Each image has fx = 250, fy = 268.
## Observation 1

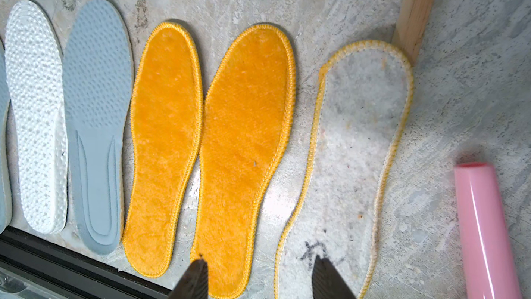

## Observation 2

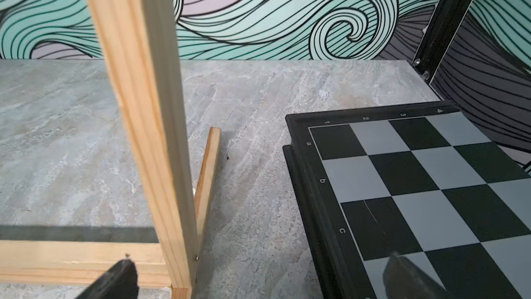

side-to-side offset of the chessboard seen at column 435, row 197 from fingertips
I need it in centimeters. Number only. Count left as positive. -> -13.2
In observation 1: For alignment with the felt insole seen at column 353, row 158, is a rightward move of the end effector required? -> yes
